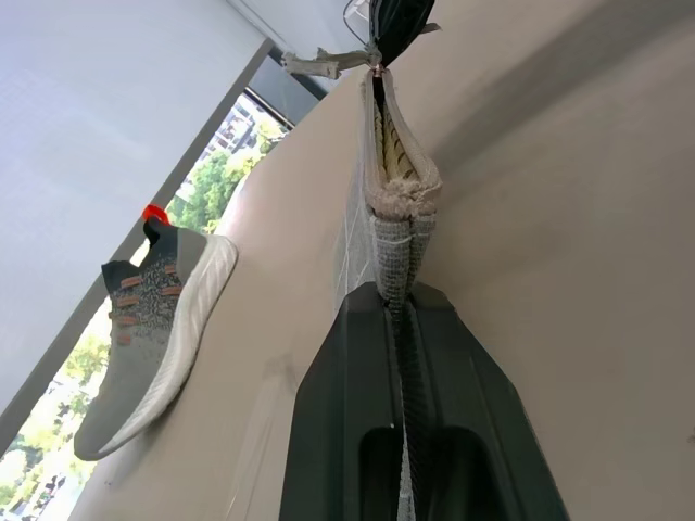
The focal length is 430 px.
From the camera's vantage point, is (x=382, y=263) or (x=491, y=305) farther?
(x=491, y=305)

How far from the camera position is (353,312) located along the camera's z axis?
0.075 m

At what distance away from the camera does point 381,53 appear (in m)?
0.132

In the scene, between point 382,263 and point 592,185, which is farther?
point 592,185

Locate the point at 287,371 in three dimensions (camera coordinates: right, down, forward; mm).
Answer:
(-31, 57, 224)

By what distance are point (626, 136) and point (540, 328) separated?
2.70 inches

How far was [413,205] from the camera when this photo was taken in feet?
0.239

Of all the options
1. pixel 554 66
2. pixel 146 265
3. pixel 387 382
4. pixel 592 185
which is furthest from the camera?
pixel 146 265

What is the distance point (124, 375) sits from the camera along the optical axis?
0.343 metres

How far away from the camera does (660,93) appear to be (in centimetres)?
13.1

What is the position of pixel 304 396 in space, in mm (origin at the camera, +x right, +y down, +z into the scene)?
(-6, 21, 66)

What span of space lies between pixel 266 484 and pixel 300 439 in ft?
0.467

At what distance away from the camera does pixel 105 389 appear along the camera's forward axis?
342 millimetres

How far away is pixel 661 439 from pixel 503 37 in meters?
0.217

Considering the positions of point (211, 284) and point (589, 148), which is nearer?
point (589, 148)

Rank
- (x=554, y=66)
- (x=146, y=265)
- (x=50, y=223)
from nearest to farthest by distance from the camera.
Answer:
(x=554, y=66), (x=146, y=265), (x=50, y=223)

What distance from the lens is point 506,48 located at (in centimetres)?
22.2

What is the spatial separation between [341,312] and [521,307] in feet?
0.242

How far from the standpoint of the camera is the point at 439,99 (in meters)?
0.249

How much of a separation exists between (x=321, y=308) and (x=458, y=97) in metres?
0.138

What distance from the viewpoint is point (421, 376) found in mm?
66

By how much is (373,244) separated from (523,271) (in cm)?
7.6

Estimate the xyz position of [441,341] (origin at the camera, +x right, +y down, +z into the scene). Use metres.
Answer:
(0.015, 0.013, 0.070)
